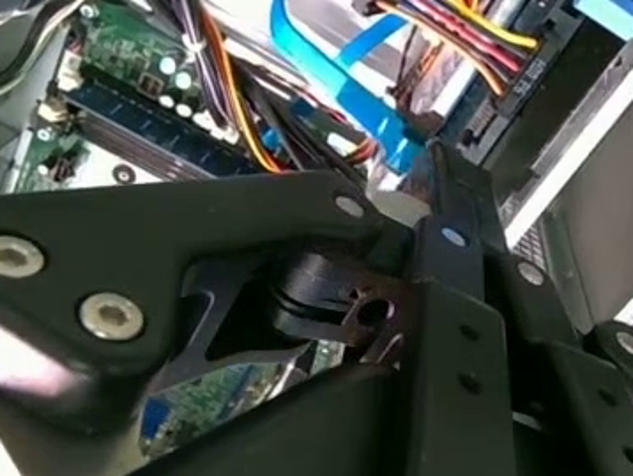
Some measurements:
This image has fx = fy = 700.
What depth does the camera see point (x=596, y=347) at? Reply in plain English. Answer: Measured from the camera, point (x=596, y=347) is 11.5 cm away.
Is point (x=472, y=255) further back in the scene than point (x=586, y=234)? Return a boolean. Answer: false
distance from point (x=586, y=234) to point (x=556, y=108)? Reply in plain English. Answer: The straight-line distance between point (x=586, y=234) and point (x=556, y=108) is 13.1 cm.
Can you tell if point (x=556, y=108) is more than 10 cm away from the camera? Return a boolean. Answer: true
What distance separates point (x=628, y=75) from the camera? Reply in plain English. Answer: Looking through the camera, point (x=628, y=75) is about 17.7 cm away.
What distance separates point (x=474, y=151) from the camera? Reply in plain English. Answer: The depth of point (x=474, y=151) is 19.7 cm.
